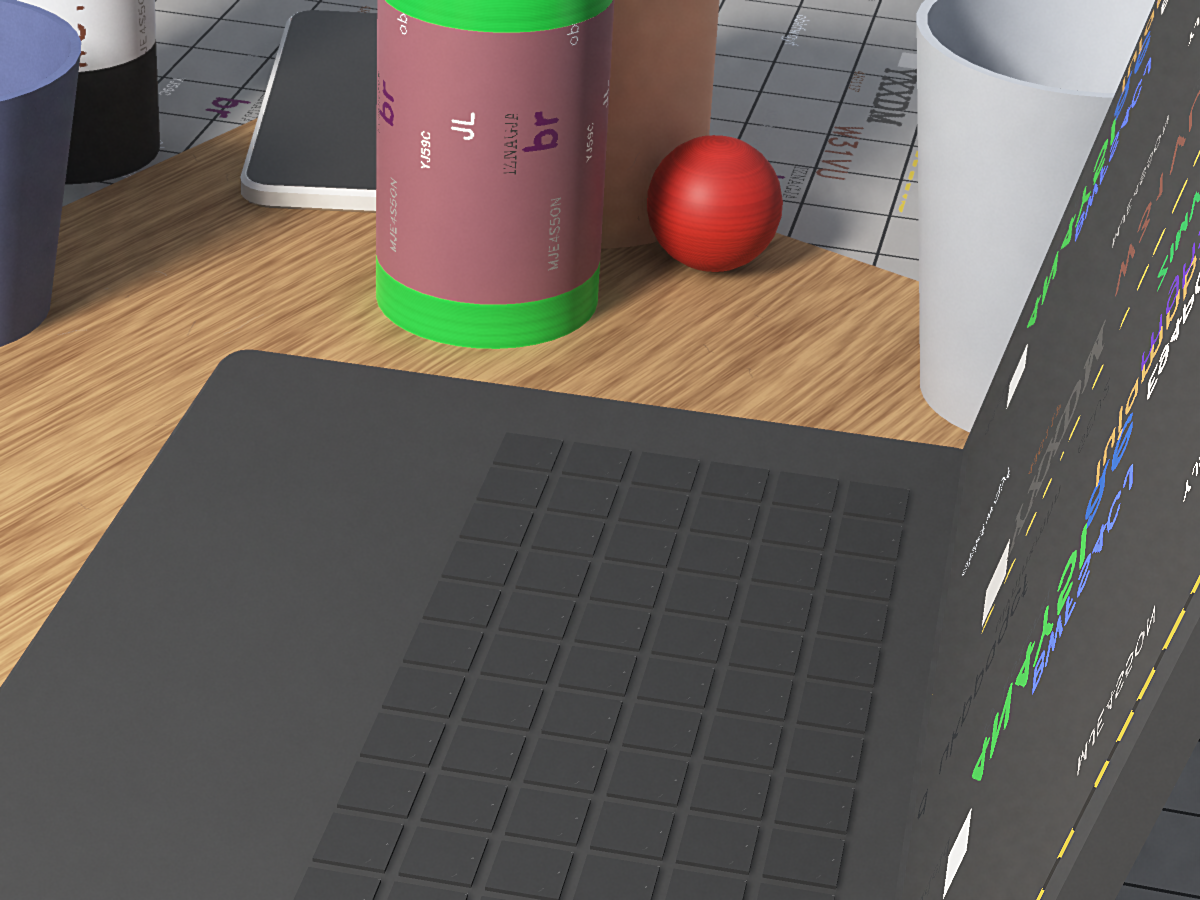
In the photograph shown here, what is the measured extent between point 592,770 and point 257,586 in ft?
0.36

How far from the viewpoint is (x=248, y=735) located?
606 millimetres

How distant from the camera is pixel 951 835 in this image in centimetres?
51.9

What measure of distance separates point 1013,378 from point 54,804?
26.1cm

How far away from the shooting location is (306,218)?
865 millimetres

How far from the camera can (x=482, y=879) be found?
56.7cm

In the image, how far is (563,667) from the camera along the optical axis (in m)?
0.64

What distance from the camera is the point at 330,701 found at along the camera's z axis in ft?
2.03

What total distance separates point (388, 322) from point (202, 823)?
0.26 m

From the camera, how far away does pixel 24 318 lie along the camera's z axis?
783 millimetres

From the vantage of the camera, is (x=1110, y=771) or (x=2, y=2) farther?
(x=2, y=2)

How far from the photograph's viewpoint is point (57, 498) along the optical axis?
711 millimetres

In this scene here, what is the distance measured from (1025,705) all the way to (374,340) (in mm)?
351

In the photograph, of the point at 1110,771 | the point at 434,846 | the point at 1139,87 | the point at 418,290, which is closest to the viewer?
the point at 1110,771

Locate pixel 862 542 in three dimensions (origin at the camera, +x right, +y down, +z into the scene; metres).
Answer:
(0.068, 0.024, 0.688)

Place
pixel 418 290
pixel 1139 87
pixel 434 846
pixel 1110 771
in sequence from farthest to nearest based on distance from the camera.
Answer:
pixel 418 290 > pixel 1139 87 > pixel 434 846 > pixel 1110 771

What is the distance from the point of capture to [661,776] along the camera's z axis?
599mm

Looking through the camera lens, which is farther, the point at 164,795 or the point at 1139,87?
the point at 1139,87

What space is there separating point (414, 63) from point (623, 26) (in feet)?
0.29

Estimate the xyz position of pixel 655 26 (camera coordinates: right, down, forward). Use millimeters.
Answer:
(17, -131, 821)

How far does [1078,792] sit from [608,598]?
0.848ft

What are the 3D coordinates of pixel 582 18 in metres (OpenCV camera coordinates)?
(-0.005, -0.123, 0.752)

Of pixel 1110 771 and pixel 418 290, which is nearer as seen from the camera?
pixel 1110 771
